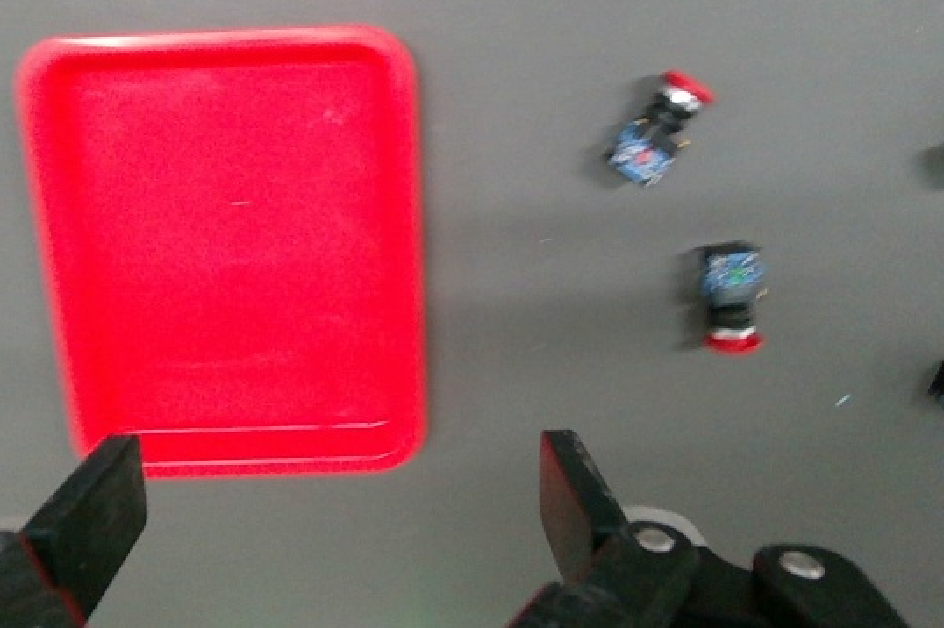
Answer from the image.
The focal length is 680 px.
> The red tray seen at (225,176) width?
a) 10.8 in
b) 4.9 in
a
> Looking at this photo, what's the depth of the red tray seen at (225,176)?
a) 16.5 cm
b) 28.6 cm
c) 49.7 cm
c
